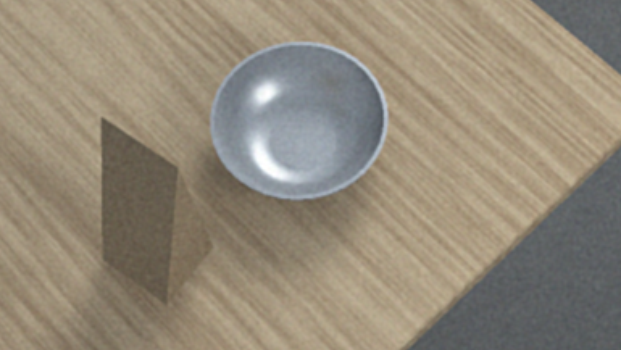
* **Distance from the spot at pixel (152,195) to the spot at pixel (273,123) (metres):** 0.162 metres
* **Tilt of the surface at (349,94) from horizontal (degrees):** 46°
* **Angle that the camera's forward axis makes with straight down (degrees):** 25°
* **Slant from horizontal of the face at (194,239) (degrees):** 90°
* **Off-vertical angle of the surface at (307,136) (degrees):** 90°
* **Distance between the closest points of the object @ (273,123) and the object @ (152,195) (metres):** 0.044 metres
